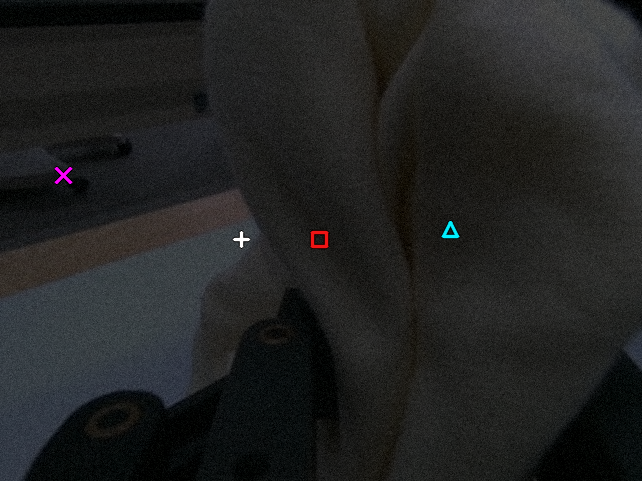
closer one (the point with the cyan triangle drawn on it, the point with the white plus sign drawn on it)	The point with the cyan triangle drawn on it
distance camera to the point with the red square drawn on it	7 cm
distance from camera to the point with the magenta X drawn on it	158 cm
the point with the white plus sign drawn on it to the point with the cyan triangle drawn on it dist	36 cm
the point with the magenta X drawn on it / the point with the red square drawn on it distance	177 cm
